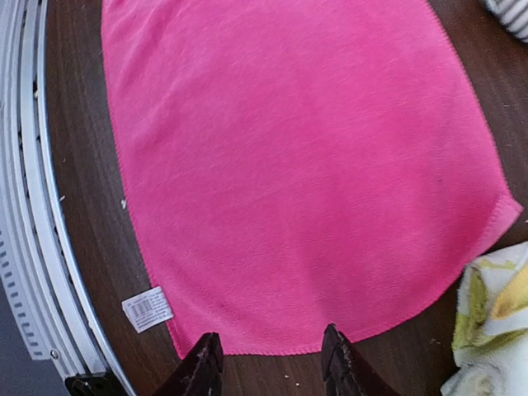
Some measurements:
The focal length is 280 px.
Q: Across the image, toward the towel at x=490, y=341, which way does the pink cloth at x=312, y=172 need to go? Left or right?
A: right
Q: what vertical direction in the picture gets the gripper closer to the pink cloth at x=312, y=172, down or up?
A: up
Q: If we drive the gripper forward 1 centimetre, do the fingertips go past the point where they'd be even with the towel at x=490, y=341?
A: no
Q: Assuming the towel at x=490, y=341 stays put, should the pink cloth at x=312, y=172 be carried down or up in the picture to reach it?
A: down
